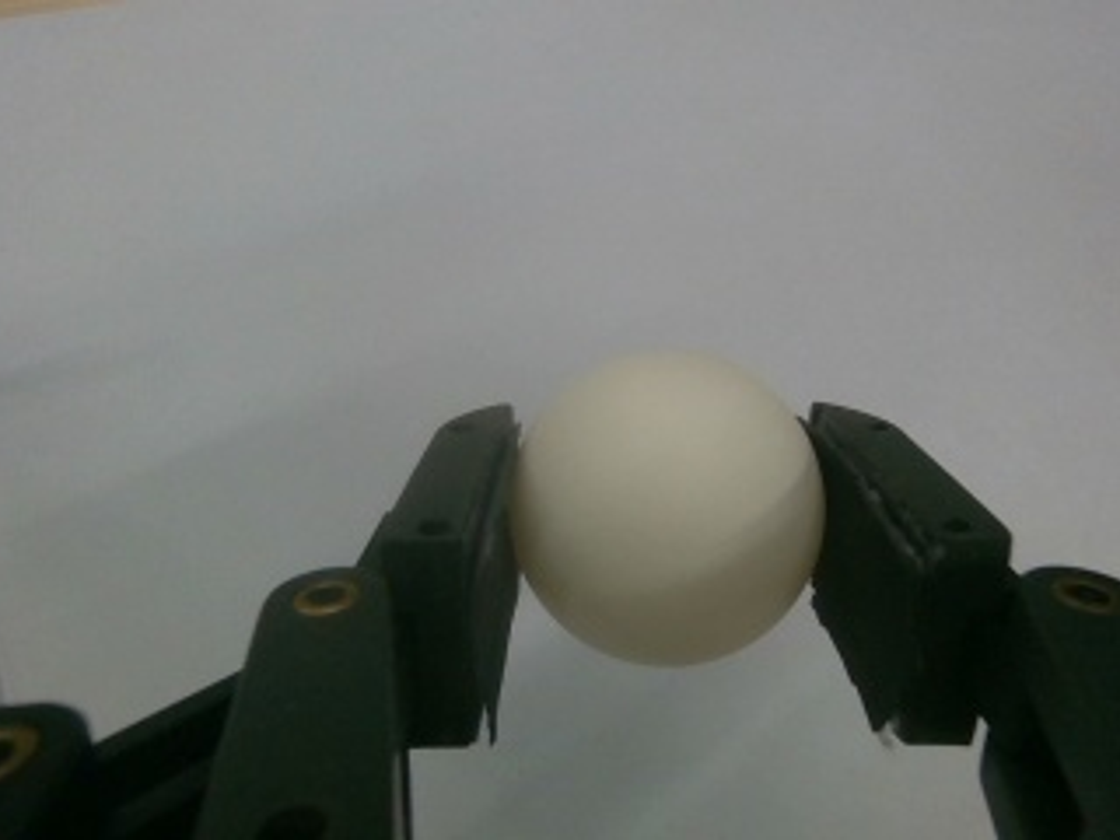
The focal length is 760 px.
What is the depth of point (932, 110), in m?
0.290
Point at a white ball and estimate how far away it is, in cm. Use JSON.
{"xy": [666, 495], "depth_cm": 7.2}
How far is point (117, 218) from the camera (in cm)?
19.8
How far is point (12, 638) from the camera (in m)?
0.150
